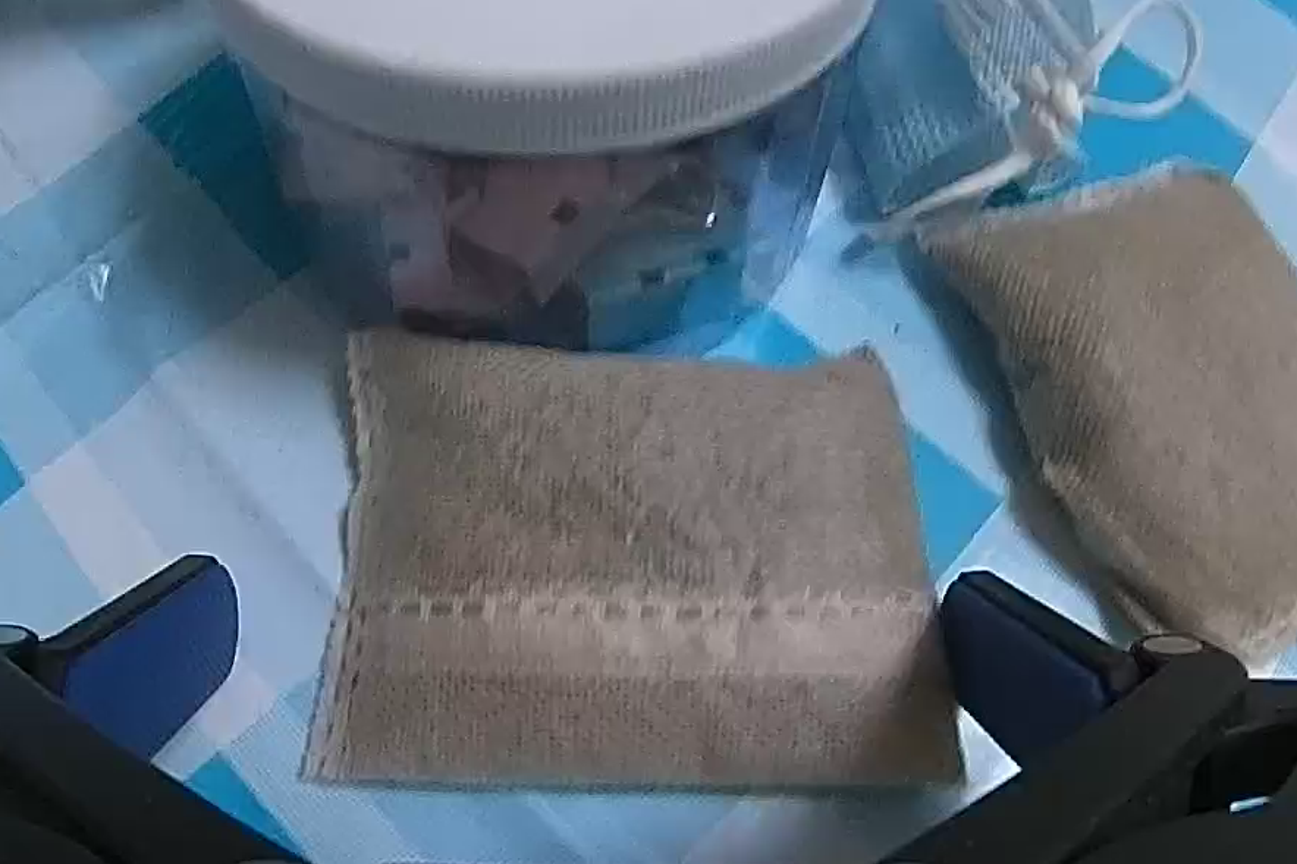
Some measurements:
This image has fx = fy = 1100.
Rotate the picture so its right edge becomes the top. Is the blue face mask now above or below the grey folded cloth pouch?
Above.
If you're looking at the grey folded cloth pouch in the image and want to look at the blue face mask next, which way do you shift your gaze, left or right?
Right.
